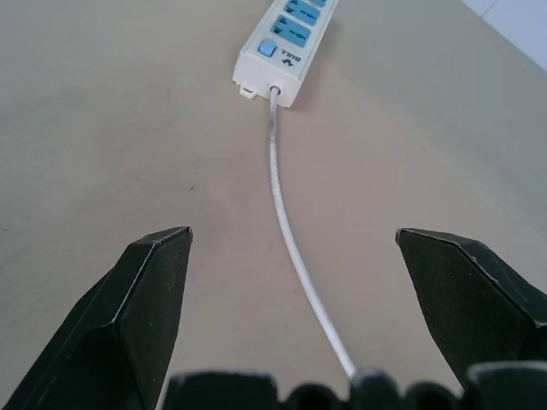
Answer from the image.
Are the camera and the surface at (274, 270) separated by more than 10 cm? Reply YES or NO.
YES.

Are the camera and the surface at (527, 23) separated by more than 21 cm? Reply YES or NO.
YES.

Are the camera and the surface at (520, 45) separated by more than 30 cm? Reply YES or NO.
YES.

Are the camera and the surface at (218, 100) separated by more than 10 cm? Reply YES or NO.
YES.

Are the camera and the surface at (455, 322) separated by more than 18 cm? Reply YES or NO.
NO.

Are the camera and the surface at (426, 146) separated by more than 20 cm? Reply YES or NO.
YES.

